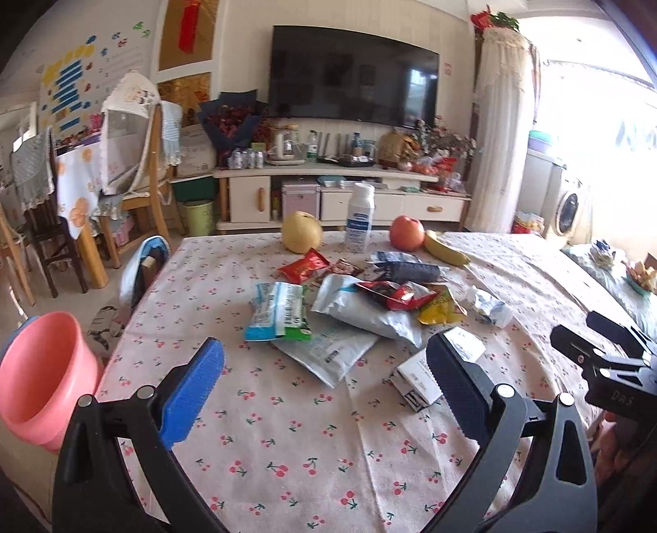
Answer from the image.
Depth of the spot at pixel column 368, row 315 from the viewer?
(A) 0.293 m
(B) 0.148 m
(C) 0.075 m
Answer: A
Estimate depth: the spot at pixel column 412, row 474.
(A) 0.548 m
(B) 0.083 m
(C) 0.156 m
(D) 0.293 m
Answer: C
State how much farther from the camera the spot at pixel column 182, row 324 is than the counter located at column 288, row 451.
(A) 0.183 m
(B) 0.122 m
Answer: B
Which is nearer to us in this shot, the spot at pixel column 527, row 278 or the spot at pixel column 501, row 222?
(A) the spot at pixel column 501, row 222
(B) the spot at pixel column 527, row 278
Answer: B
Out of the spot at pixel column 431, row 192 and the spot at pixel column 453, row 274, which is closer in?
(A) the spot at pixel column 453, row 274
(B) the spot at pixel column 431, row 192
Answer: A
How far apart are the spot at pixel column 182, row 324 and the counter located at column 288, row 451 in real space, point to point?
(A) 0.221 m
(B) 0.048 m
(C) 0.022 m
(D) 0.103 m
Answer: A
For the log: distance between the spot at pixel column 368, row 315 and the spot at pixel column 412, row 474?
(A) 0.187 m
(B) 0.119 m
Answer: A
